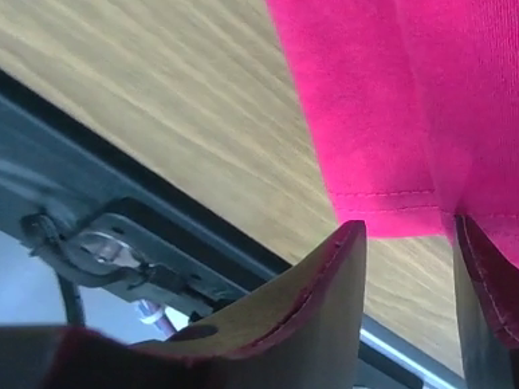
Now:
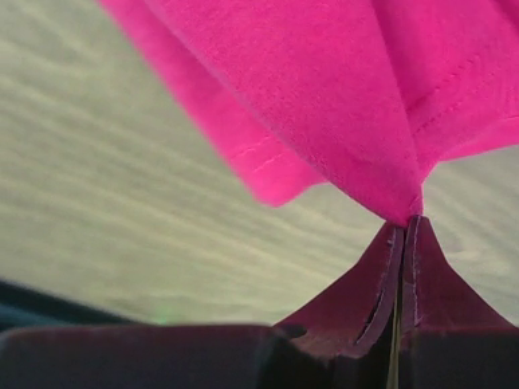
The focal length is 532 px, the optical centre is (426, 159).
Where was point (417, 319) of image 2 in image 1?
on the gripper
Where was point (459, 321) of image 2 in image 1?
on the gripper
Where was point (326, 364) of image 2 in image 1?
on the gripper
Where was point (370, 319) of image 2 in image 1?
on the gripper
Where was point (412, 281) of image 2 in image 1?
on the gripper
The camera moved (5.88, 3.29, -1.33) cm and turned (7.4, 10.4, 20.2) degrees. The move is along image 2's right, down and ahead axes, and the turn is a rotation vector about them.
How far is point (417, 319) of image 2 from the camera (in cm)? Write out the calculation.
Match in image 1: it moves with the camera, so can't triangulate
Depth by eye ≈ 7.9 cm
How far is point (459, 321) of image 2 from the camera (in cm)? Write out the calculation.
Match in image 1: it moves with the camera, so can't triangulate
Depth by eye ≈ 7.9 cm
